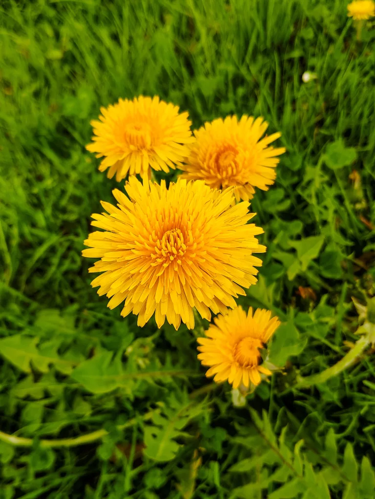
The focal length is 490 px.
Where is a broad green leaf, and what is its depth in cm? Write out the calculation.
Pixel: (115, 374)
Edges: (71, 374), (195, 374)
Span in the image = 195 - 71 = 124 px
Real span ~ 4.9 cm
Depth = focal length * real span / span in the image = 490 * 4.9 / 124 = 19.4 cm
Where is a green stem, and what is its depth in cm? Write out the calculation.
Pixel: (337, 366)
Edges: (293, 387), (371, 341)
Span in the image = sqrt((371 - 293)**2 + (387 - 341)**2) = 91 px
Real span ~ 3.4 cm
Depth = focal length * real span / span in the image = 490 * 3.4 / 91 = 18.3 cm
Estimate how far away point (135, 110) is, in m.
0.196
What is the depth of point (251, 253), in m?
0.155
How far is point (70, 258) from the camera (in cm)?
24.2
